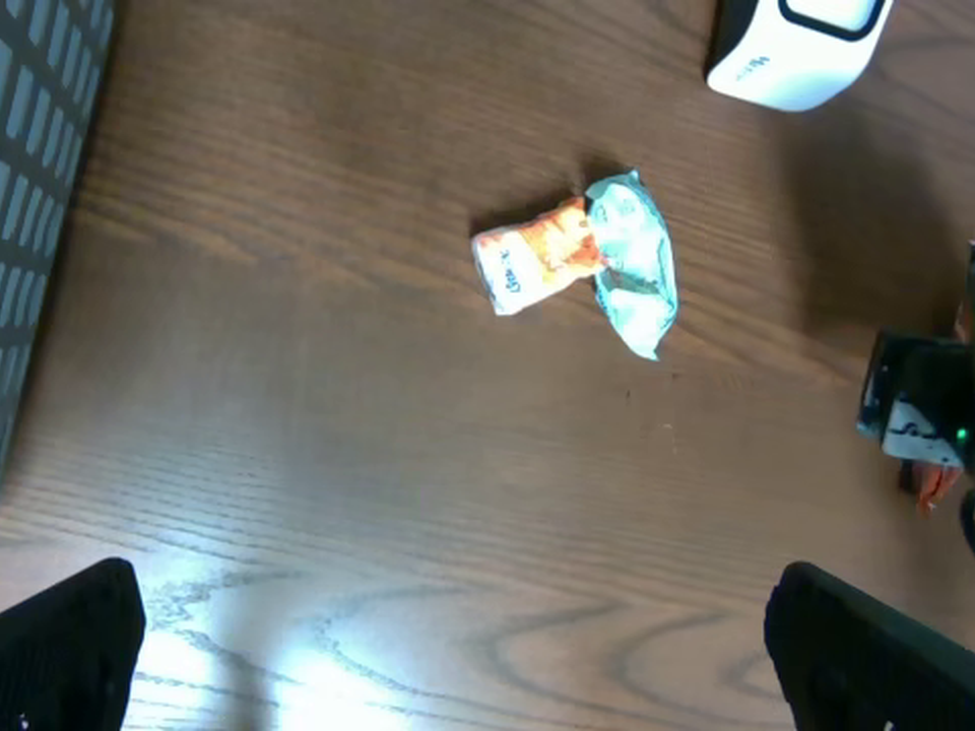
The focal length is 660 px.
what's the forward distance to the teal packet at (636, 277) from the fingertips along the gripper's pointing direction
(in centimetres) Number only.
32

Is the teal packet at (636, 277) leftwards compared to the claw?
No.

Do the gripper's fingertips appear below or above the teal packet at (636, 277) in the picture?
Below.

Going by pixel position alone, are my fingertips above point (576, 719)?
Yes.

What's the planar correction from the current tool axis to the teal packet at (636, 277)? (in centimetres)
right: 12; down: 6

